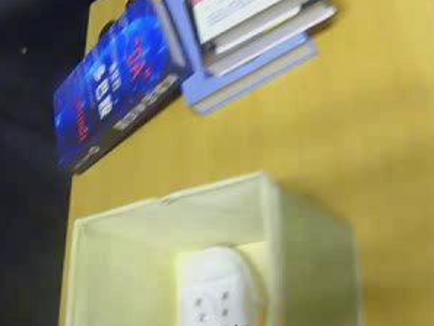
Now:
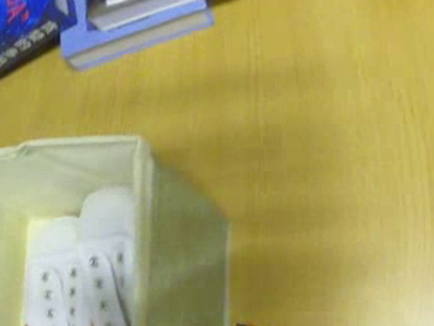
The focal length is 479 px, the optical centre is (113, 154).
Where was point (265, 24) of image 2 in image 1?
[362, 47]
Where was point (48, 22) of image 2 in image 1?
[169, 76]
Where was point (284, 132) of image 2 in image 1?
[397, 146]
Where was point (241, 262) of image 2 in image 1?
[372, 271]
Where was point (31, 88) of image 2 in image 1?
[163, 138]
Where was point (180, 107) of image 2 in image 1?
[302, 136]
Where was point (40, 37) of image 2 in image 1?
[163, 90]
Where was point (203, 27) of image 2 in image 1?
[308, 58]
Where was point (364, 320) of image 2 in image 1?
out of view
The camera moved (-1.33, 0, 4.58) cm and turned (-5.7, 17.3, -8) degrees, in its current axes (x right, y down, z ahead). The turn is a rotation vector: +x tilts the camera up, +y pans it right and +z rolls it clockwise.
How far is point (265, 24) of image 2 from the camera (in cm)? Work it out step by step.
Same point in image 1: (362, 47)
Lens distortion: too large to triangulate
Depth ≈ 45.5 cm
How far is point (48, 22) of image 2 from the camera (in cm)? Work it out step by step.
Same point in image 1: (169, 76)
Lens distortion: too large to triangulate
Depth ≈ 51.7 cm
